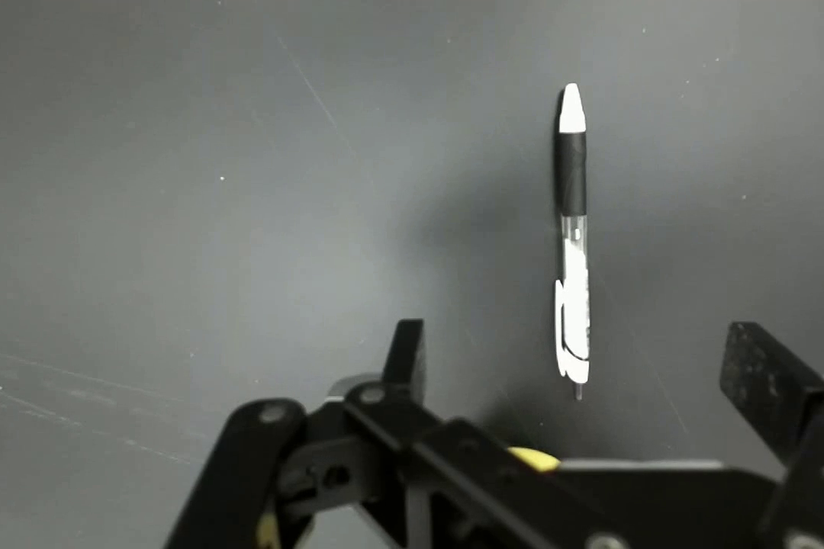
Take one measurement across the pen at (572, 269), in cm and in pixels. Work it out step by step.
Real size: about 13.3 cm
Opposite edges: (572, 83), (572, 380)
Size in the image = 380 - 83 = 297 px
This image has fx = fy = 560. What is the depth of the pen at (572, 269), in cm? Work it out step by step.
Distance from the camera = focal length * real size / size in the image = 560 * 13.3 / 297 = 25.1 cm
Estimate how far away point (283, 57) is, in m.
0.23
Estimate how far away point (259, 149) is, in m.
0.24
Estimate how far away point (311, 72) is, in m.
0.24
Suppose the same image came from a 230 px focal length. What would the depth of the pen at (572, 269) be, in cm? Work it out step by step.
Distance from the camera = focal length * real size / size in the image = 230 * 13.3 / 297 = 10.3 cm
